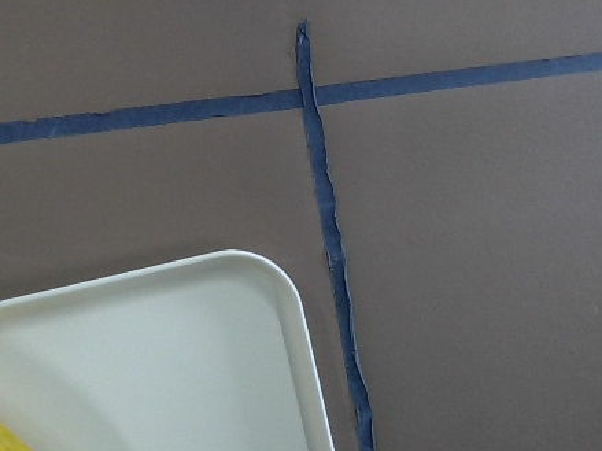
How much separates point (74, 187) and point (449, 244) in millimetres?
192

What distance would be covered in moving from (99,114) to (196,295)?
99 mm

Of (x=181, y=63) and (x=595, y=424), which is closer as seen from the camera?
(x=181, y=63)

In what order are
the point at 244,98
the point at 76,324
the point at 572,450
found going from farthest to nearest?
the point at 572,450 → the point at 244,98 → the point at 76,324

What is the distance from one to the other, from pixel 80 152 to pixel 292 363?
0.145 metres

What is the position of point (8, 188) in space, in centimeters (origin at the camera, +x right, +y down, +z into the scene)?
(-13.6, -1.7, 30.0)

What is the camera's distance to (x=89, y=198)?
306 mm

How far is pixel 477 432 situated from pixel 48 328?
0.223m

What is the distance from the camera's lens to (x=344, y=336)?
1.066 feet

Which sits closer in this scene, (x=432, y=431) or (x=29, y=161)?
(x=29, y=161)

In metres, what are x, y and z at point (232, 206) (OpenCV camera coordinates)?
(-0.034, -0.010, 0.318)

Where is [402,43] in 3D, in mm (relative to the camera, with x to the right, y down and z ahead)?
(54, -97, 340)

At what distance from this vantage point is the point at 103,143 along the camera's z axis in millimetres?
309

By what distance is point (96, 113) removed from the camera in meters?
0.309

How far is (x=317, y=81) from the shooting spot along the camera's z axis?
33.0 centimetres

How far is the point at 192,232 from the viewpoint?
0.314 m

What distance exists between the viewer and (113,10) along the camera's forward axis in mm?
313

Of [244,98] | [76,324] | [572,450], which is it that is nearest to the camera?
[76,324]

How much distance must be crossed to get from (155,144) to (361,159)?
104 millimetres

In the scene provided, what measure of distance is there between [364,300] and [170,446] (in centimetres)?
11.8

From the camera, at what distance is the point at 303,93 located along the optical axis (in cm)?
32.8

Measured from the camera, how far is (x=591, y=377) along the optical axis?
0.350 metres

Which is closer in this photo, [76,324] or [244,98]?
[76,324]
